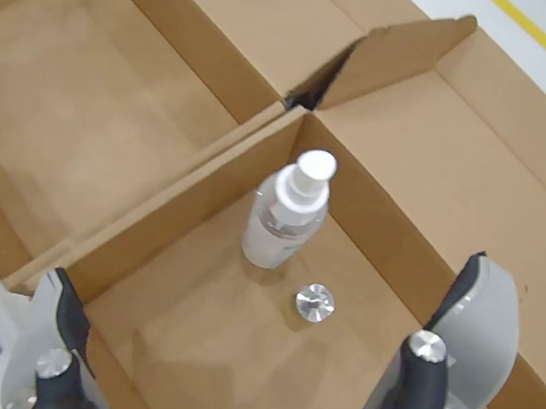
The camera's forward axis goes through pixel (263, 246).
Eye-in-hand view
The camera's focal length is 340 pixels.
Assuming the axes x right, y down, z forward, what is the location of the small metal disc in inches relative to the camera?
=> (1.9, 1.6, 10.2)
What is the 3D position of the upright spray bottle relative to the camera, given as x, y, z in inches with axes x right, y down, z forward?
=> (0.7, -0.6, 6.6)
